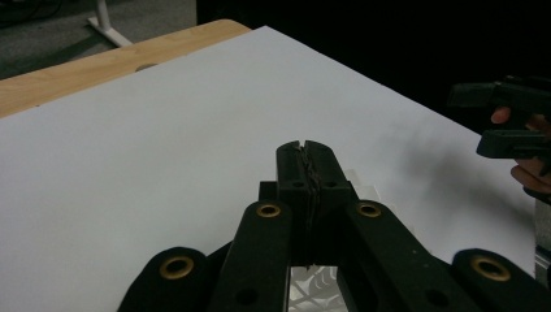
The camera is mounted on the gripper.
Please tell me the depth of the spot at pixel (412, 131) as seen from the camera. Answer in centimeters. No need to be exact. 41 centimeters.
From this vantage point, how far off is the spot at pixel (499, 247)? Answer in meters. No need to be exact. 0.29 meters.
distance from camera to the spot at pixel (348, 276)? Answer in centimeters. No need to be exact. 8 centimeters.
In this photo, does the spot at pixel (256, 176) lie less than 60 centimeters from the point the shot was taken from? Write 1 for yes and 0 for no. 1
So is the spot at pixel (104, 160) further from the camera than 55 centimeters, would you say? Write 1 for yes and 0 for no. 0
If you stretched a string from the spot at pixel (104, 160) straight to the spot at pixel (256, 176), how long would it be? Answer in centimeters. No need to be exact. 15 centimeters.
